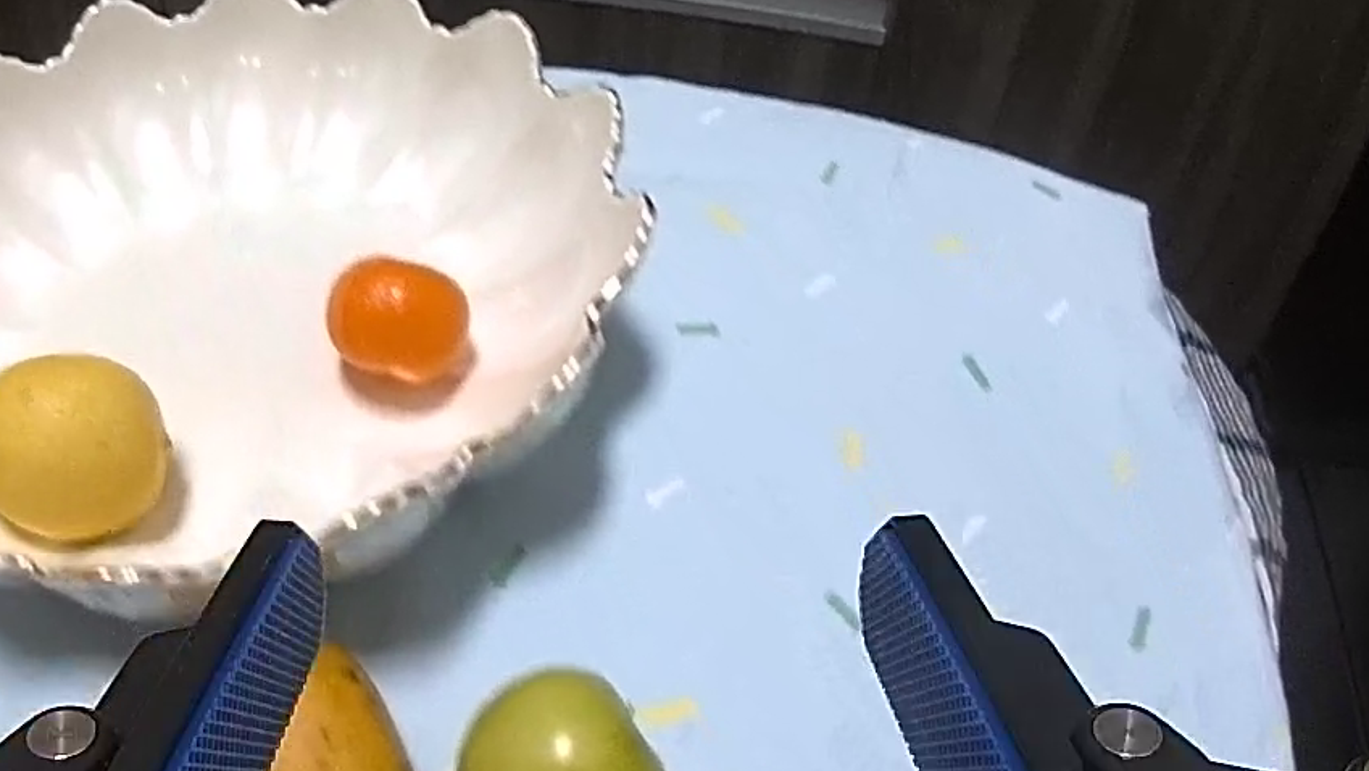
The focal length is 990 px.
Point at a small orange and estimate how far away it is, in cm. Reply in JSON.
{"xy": [397, 315], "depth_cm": 29.7}
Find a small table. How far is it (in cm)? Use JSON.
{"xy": [981, 384], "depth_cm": 33.3}
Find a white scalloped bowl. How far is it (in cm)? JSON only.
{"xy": [91, 192], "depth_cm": 36.8}
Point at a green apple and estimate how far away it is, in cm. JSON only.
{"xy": [558, 770], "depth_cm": 19.4}
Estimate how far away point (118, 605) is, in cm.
20.9
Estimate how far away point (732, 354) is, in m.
0.34
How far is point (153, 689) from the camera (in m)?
0.08
